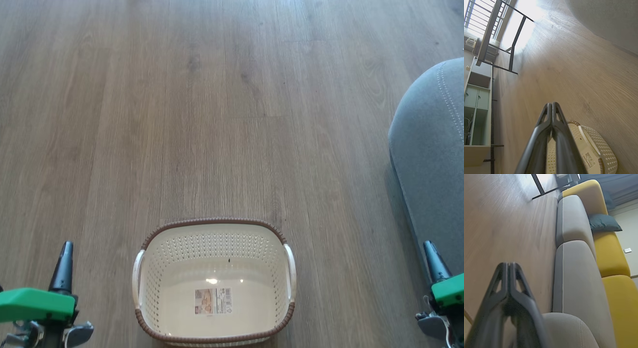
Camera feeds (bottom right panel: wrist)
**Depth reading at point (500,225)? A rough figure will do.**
1.0m, roughly.

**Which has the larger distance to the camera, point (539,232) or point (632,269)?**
Looks like point (632,269).

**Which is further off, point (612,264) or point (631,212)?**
I'd go with point (631,212).

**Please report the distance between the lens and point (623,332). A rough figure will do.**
Roughly 1.7m from the viewpoint.

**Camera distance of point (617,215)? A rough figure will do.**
That's 3.5m.

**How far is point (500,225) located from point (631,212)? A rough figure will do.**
Around 2.9m, point to point.

